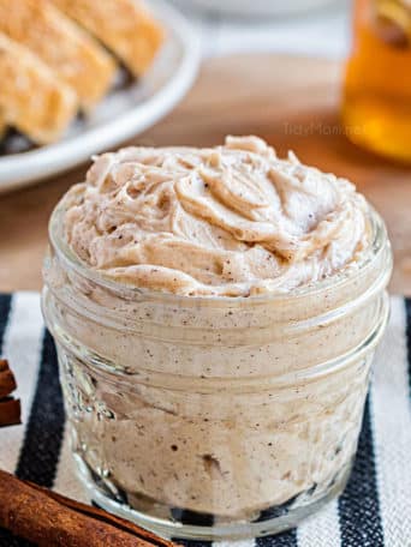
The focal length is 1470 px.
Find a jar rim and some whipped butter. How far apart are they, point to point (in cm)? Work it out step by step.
Jar rim: pixel (233, 300), depth ≈ 27.1 cm
Whipped butter: pixel (213, 331), depth ≈ 27.4 cm
Gap across the image ≈ 0.7 cm
Depth gap = 27.4 - 27.1 = 0.3 cm
Distance = √(gap across the image² + depth gap²) = √(0.7² + 0.3²) = 0.8 cm
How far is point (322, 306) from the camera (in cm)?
27.9
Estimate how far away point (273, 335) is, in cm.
27.6
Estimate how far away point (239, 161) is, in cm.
30.1
